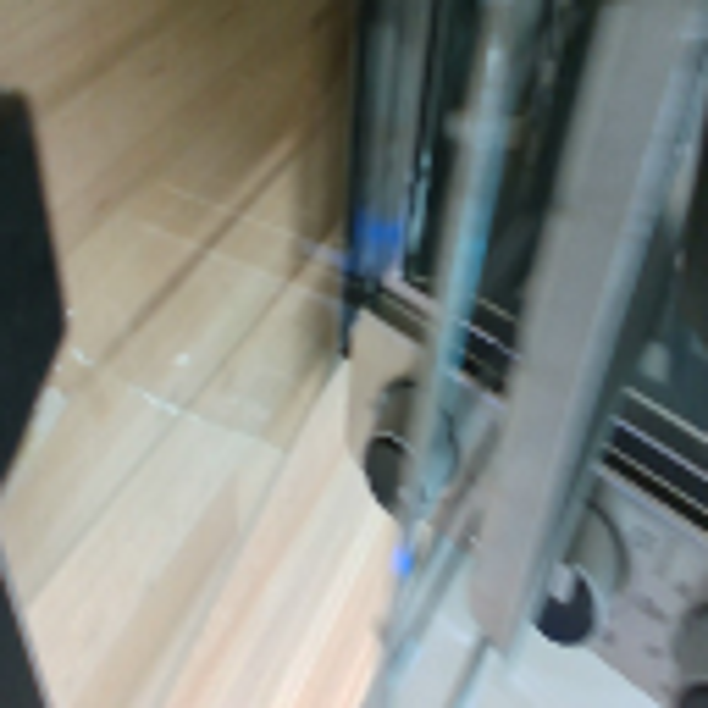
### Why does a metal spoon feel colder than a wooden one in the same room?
Metal conducts heat away from your hand faster than wood does.

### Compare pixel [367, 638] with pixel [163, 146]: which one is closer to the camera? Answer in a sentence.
Pixel [163, 146] is closer.

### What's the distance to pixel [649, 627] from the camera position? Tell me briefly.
Roughly 25.7 cm from the viewpoint.

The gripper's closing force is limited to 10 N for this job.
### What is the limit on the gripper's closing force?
10 N

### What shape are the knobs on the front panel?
The knobs are round.

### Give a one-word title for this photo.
Appliance

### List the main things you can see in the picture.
There is an oven-like appliance with knobs and a metal handle, a wood-grain surface, and dark parts at the left edge.

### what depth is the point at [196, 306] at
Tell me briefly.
Maybe 20.4 cm.

